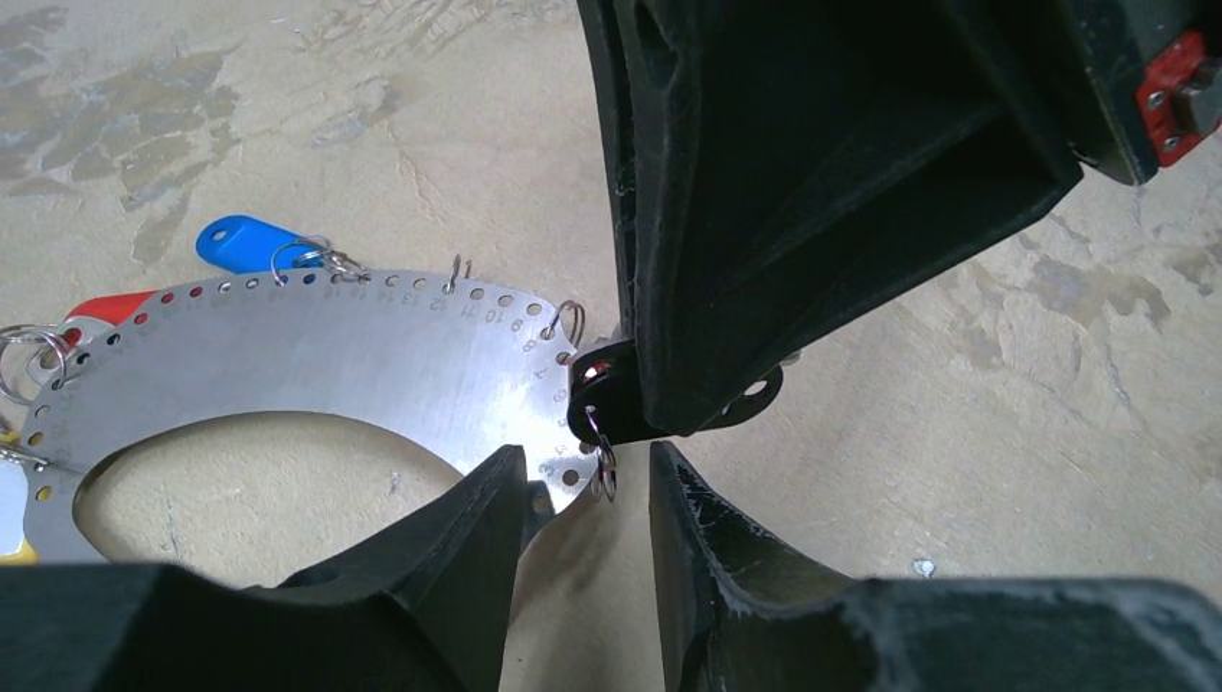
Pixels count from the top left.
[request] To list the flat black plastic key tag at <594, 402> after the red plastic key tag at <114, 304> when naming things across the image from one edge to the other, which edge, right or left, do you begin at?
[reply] left
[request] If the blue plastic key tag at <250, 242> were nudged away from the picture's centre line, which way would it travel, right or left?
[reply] left
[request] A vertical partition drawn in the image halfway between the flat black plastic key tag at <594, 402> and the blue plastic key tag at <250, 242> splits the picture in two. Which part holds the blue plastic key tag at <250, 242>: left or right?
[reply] left
